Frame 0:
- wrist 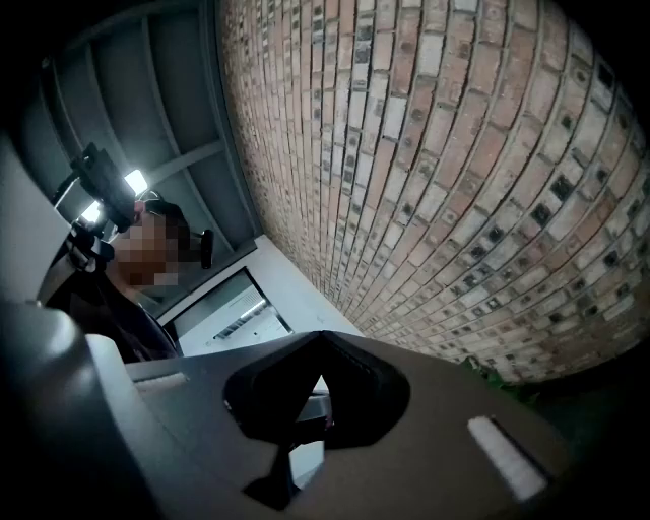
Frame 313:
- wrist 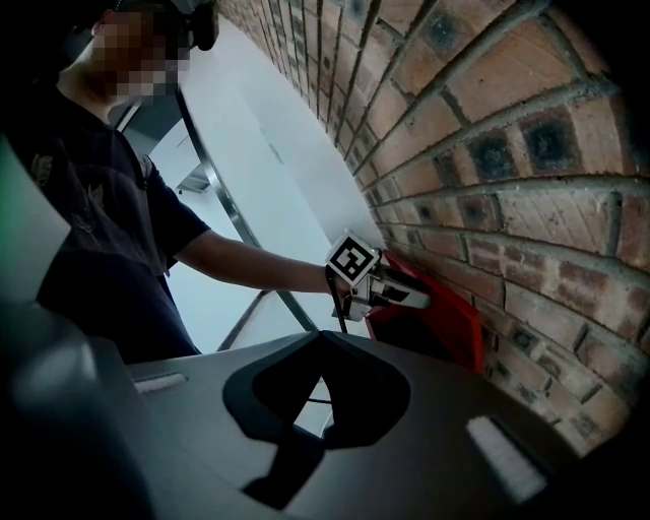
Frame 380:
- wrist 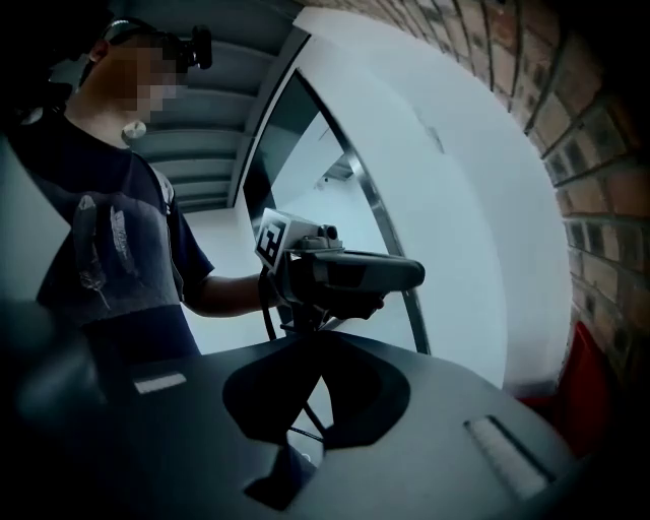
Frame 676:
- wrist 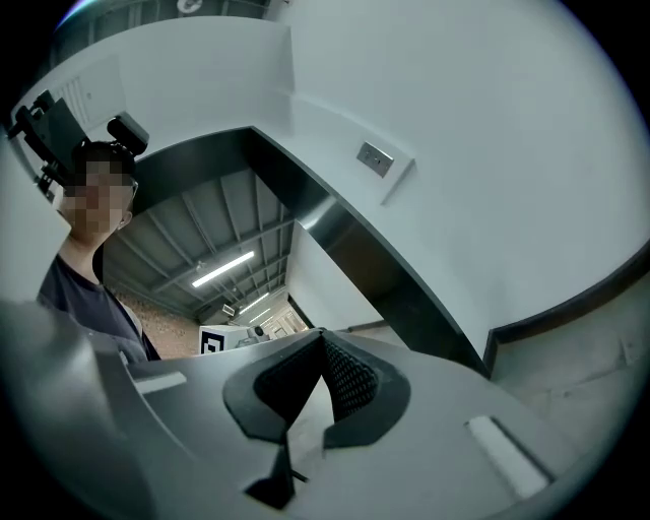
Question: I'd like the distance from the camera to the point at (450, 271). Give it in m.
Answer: It's about 0.794 m away.

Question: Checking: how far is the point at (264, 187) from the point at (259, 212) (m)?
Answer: Around 0.459 m, point to point.

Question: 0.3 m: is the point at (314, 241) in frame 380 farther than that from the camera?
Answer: No.

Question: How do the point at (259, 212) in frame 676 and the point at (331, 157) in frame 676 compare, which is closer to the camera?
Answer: The point at (331, 157) in frame 676, I think.

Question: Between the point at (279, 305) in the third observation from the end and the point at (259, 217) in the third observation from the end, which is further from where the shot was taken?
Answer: It's the point at (279, 305) in the third observation from the end.

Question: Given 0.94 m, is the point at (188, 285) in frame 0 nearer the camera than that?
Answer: No.

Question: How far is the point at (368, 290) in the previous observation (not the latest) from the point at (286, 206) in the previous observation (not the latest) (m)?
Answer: 2.887 m

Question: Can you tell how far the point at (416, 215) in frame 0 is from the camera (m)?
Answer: 0.420 m from the camera.

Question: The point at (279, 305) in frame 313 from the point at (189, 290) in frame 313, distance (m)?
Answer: roughly 1.596 m

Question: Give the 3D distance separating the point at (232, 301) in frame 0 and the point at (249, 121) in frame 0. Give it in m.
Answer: 2.534 m

